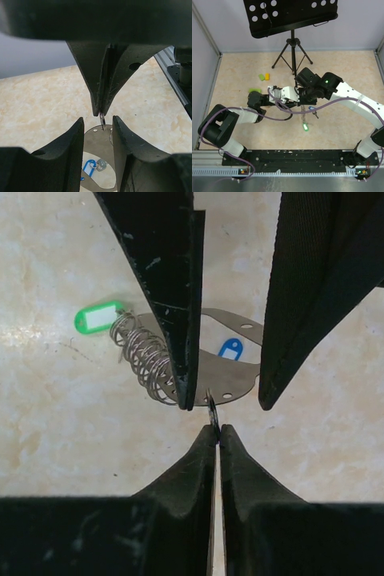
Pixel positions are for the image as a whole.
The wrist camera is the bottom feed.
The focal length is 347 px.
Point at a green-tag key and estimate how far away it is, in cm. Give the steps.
Pixel: (99, 318)
Opposite edges: (74, 324), (117, 313)
Size in the image = √((117 − 74)² + (324 − 313)²) = 44 px
Physical size ≈ 3.8 cm
Depth = focal length × physical size / size in the image = 347 × 3.8 / 44 = 30.0 cm
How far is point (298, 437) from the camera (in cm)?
43.4
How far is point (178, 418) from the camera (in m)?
0.377
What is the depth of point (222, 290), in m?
0.326
